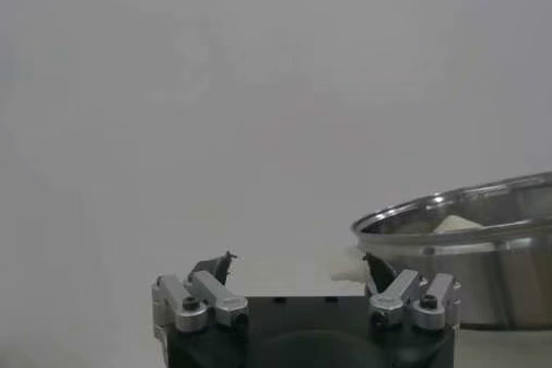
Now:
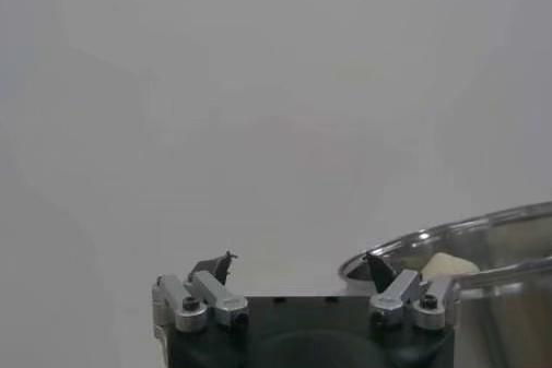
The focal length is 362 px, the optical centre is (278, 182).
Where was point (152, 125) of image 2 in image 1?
[172, 81]
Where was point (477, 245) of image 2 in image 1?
[491, 209]
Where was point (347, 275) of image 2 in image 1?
[360, 230]
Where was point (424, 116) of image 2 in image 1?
[446, 80]
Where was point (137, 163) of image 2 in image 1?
[157, 119]
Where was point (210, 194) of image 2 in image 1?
[228, 153]
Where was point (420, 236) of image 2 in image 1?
[434, 199]
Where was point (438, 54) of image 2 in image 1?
[466, 14]
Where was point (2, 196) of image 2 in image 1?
[29, 148]
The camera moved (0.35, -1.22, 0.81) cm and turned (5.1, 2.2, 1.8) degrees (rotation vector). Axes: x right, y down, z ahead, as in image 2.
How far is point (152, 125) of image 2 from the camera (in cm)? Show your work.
In image 1: (172, 81)
Lens distortion: small
With the camera's turn undone = (172, 81) rotated by (-5.1, -2.2, -1.8) degrees = (156, 118)
Disparity in y = 118 − 125 = -7 px, too small to triangulate
Estimated depth ≈ 54.7 cm
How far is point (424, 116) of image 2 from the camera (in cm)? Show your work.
In image 1: (446, 80)
Lens distortion: small
With the camera's turn undone = (446, 80) rotated by (-5.1, -2.2, -1.8) degrees = (423, 111)
Disparity in y = 111 − 116 = -5 px, too small to triangulate
Estimated depth ≈ 65.0 cm
